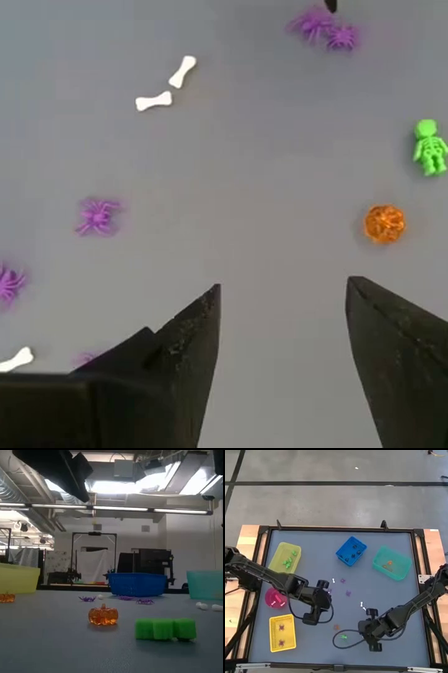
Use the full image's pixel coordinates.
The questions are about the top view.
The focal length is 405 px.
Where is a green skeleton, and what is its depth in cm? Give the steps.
Position in the image: (431, 147)
Edge pixels: (431, 120), (431, 176)
Size in the image = 176 − 120 = 56 px
Physical size ≈ 3.5 cm
Distance = focal length × physical size / size in the image = 405 × 3.5 / 56 = 25.3 cm
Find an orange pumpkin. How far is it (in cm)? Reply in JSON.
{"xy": [385, 223], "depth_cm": 23.7}
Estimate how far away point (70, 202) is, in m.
0.271
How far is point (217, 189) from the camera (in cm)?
26.3
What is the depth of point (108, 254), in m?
0.259
